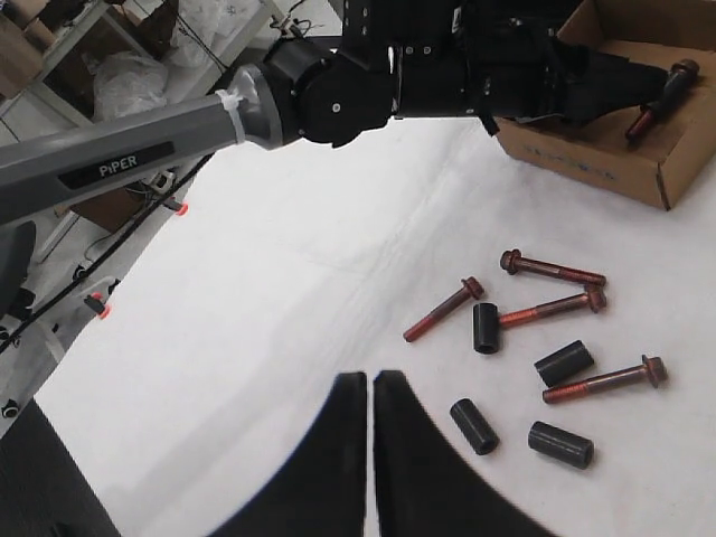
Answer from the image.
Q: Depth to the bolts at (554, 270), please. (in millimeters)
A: Roughly 389 mm.
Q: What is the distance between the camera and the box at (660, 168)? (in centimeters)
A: Roughly 34.4 cm.
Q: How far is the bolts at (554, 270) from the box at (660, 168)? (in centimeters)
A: They're about 9.3 cm apart.
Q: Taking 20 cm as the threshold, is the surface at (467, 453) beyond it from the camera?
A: Yes.
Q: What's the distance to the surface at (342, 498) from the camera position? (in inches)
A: It's roughly 2.9 in from the lens.
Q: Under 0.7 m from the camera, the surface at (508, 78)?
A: Yes.
